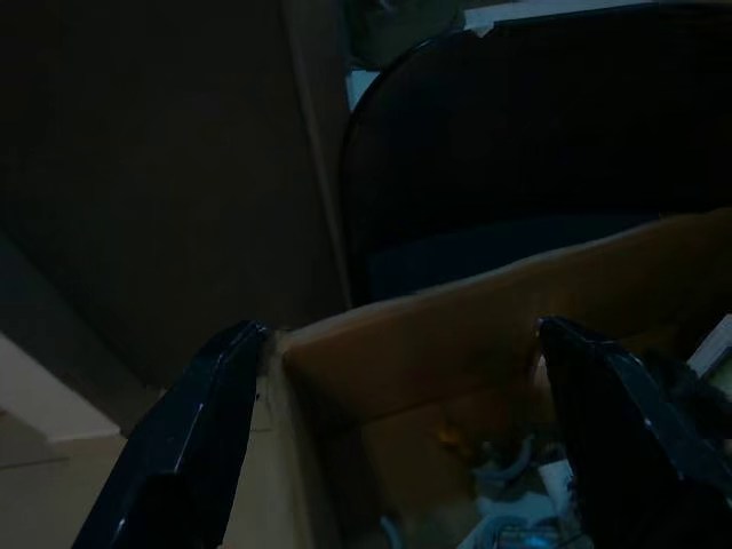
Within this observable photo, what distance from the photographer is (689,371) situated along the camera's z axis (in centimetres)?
37.4

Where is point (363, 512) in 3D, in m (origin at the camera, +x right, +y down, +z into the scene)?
(-0.006, 0.239, 0.465)

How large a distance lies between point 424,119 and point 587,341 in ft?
1.14

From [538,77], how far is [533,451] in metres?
0.34

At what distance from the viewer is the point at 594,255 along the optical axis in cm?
41.7

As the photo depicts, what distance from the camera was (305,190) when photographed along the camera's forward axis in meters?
0.71

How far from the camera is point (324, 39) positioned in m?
0.55

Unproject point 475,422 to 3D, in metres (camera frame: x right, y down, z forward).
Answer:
(0.116, 0.163, 0.511)

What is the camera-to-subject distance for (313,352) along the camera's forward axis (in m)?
0.40

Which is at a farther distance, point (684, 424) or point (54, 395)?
point (54, 395)

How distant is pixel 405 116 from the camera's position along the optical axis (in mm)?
405

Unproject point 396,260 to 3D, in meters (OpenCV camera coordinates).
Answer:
(0.028, -0.014, 0.479)

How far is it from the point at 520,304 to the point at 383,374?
14.5 cm

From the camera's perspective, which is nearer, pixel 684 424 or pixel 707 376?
pixel 684 424

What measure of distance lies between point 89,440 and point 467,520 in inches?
32.48

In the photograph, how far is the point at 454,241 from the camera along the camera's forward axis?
0.47 meters

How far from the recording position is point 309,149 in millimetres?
658

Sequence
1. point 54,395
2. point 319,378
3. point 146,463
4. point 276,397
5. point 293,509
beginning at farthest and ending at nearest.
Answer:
point 54,395 > point 319,378 > point 276,397 > point 293,509 > point 146,463

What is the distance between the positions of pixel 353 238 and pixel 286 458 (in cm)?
22.5

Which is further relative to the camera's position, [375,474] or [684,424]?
[375,474]

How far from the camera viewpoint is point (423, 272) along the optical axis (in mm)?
480

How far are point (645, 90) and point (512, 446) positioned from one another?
0.36 m

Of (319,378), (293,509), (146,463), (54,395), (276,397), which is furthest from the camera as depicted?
(54,395)
